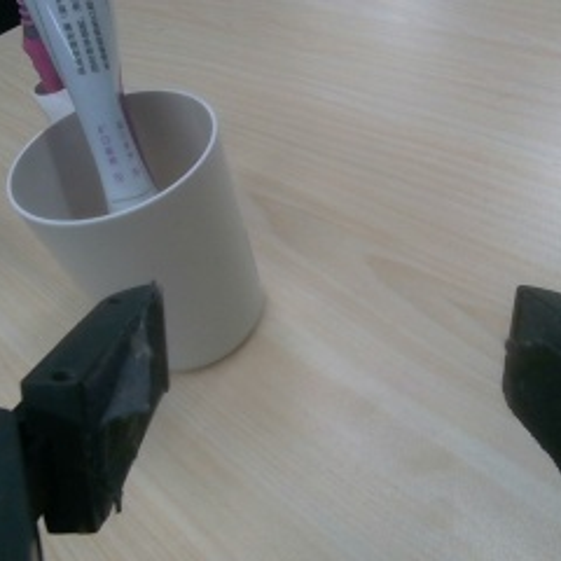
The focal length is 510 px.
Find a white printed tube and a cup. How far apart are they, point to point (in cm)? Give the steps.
White printed tube: at (87, 71), depth: about 16.4 cm
Cup: at (171, 241), depth: about 17.1 cm
Difference in the image plane: about 6.1 cm
Depth difference = 17.1 - 16.4 = 0.7 cm
Straight-line distance = sqrt(difference in the image plane^2 + depth difference^2) = sqrt(6.1^2 + 0.7^2) = 6.1 cm
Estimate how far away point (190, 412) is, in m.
0.217
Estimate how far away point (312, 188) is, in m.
0.297
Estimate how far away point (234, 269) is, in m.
0.205
